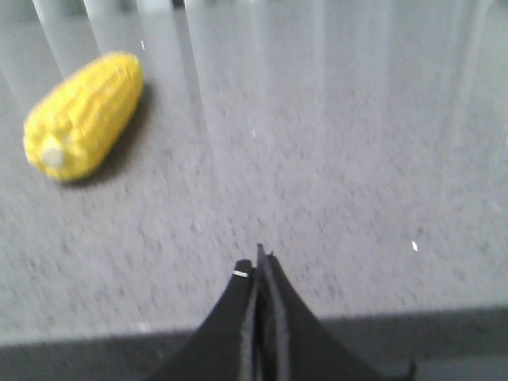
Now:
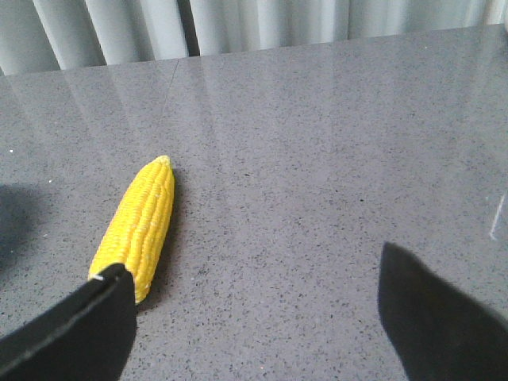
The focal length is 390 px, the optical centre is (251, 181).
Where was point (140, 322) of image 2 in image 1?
[86, 193]
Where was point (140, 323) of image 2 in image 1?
[86, 193]
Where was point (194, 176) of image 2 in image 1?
[167, 86]
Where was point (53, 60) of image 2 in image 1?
[31, 13]
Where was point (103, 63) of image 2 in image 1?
[84, 18]
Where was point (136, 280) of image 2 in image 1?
[81, 133]
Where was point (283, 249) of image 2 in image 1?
[263, 133]
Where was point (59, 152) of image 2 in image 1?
[22, 73]
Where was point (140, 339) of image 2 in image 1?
[83, 206]
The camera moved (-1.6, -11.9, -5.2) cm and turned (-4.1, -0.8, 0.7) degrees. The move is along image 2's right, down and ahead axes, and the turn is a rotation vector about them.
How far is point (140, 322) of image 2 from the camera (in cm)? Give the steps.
In image 1: (86, 193)
Lens distortion: small
Corrected for the turn = (86, 193) rotated by (4.1, 0.8, -0.7) degrees = (92, 167)
Parallax in y = 167 − 322 = -155 px
Pixels from centre = 167 − 181 = -14 px
Depth = (focal length × move down − pixels from centre × move ahead) / parallax = (390 × (-11.9) − (-14) × (-5.2)) / (-155) = (-4641 − 72.8) / (-155) = -4713.8 / (-155) = 30.4 cm
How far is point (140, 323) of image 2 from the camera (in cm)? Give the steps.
In image 1: (86, 193)
Lens distortion: small
Corrected for the turn = (86, 193) rotated by (4.1, 0.8, -0.7) degrees = (92, 167)
Parallax in y = 167 − 323 = -156 px
Pixels from centre = 167 − 181 = -14 px
Depth = (focal length × move down − pixels from centre × move ahead) / parallax = (390 × (-11.9) − (-14) × (-5.2)) / (-156) = (-4641 − 72.8) / (-156) = -4713.8 / (-156) = 30.2 cm
